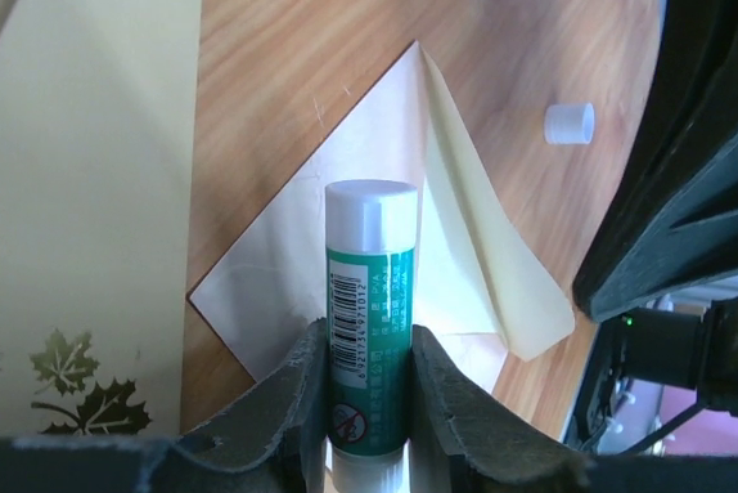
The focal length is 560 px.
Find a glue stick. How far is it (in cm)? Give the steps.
Pixel: (372, 207)
Endpoints: (329, 342), (410, 342)
Size in pixels = 410 - 329 = 81 px
Actual size ≈ 1.7 cm
Distance from the camera = focal length · actual size / size in pixels = 560 · 1.7 / 81 = 11.8 cm
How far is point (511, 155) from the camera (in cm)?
25.5
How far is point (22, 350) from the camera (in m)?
0.089
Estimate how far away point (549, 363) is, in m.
0.343
